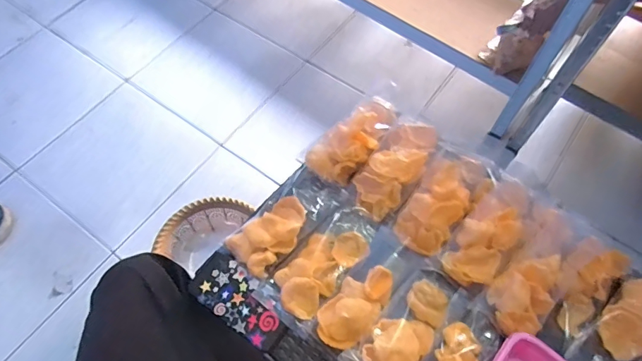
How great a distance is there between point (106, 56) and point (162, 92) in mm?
246

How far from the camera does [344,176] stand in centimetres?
70.9

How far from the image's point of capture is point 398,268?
646 millimetres

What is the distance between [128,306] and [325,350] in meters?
0.285

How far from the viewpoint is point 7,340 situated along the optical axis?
103.8cm

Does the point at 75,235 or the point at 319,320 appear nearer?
the point at 319,320

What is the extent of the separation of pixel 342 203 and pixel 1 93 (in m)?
1.265

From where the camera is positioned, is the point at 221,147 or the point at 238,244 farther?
the point at 221,147

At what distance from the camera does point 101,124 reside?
135.0 centimetres

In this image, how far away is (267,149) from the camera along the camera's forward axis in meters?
1.402

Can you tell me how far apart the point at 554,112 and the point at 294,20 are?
0.905 m

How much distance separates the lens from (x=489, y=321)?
24.25 inches

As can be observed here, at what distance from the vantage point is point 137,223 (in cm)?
118.6

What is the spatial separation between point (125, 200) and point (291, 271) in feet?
2.543

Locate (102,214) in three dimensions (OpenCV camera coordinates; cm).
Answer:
(-59.2, 9.3, 120.4)

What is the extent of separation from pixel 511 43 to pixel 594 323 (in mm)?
741

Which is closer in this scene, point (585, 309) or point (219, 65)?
point (585, 309)

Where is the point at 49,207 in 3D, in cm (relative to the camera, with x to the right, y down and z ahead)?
(-73.9, 7.4, 121.1)

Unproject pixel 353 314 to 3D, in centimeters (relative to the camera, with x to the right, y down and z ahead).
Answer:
(4.3, 17.7, 58.5)

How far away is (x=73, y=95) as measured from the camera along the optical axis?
54.37 inches

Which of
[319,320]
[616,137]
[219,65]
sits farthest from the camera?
[219,65]

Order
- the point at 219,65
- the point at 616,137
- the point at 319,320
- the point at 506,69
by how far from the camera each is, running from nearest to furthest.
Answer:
the point at 319,320 < the point at 506,69 < the point at 616,137 < the point at 219,65

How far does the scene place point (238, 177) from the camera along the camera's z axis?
1345 mm
